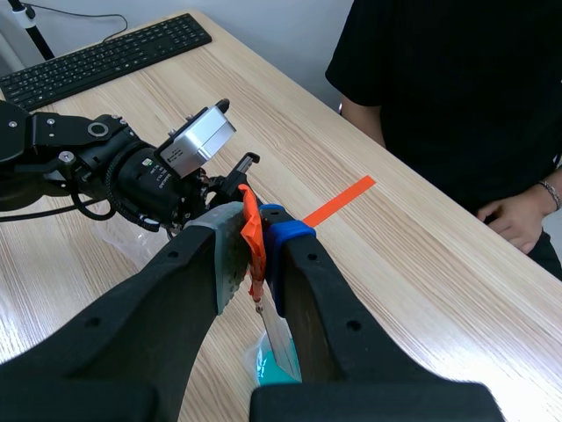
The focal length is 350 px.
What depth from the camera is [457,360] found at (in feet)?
1.286

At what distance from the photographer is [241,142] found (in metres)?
0.591

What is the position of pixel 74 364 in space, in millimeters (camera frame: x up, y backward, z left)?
(-25, -55, 34)

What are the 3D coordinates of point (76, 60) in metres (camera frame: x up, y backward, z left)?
(0.313, -0.712, 0.440)

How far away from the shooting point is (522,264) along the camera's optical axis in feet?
1.496

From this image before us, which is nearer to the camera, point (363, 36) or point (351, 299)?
point (351, 299)

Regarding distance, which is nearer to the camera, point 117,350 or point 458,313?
point 117,350

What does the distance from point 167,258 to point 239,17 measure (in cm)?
92.9

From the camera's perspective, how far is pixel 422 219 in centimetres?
49.9

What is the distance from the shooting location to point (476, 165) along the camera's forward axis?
1.954 ft

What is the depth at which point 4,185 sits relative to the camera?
26.8 centimetres

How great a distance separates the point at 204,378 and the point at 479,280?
36.4cm

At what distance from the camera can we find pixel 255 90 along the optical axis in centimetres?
67.0

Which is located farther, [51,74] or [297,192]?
[51,74]

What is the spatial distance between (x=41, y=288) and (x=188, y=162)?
0.363m

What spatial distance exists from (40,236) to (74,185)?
0.865 ft

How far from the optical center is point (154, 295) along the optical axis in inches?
2.89
